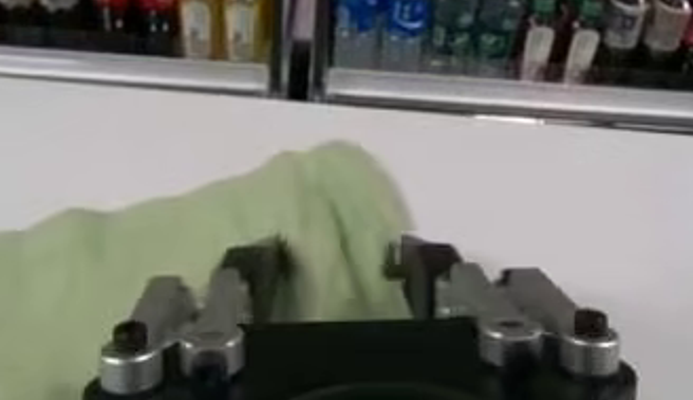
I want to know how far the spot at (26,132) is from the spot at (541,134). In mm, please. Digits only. 341
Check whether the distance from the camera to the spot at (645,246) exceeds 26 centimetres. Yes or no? yes
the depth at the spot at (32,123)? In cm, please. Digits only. 44.8
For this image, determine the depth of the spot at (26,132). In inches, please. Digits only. 17.3
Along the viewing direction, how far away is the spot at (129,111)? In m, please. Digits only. 0.464
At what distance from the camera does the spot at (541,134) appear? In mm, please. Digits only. 478
